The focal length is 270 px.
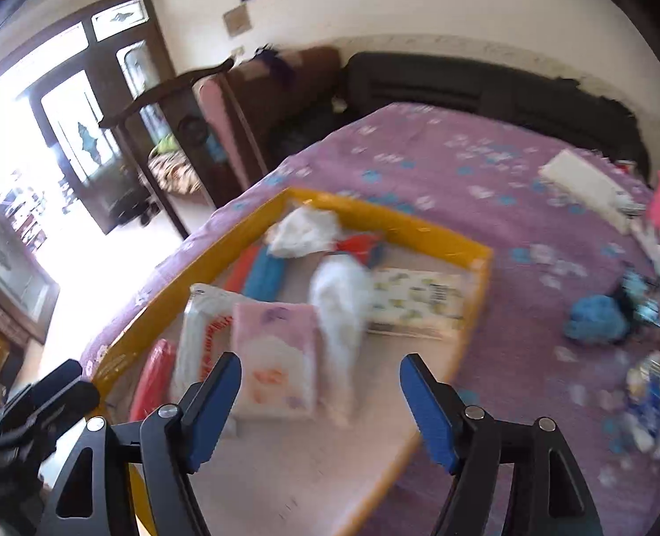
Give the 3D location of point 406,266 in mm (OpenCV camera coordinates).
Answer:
(70, -2, 244)

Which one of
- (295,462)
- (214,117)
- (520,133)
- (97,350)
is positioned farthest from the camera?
(214,117)

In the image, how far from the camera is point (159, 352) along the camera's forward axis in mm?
178

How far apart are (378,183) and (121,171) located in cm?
302.3

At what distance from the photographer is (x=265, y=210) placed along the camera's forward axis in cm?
28.9

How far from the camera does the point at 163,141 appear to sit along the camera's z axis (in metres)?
1.987

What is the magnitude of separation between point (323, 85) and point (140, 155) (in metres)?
1.243

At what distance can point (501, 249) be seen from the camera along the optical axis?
24.6 centimetres

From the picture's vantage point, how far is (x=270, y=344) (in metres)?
0.167

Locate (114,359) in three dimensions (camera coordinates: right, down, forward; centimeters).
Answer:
(-19.5, 8.0, 17.8)

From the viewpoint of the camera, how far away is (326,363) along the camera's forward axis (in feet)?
0.548

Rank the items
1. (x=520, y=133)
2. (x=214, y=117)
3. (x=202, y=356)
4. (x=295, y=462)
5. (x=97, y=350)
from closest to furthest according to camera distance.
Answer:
(x=295, y=462), (x=202, y=356), (x=97, y=350), (x=520, y=133), (x=214, y=117)

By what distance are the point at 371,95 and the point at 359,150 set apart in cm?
122.0

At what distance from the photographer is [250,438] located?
159 millimetres

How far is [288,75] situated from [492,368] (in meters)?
1.523

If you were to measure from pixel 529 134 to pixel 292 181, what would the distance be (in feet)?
1.799

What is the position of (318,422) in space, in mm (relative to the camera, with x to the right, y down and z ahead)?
(-7, 105, 164)

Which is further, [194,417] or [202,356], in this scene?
[202,356]

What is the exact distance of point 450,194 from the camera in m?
0.314

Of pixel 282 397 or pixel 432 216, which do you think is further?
pixel 432 216

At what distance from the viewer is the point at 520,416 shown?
0.142 meters

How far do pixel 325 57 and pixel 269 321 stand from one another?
180.0cm

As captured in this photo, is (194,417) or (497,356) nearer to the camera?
(194,417)
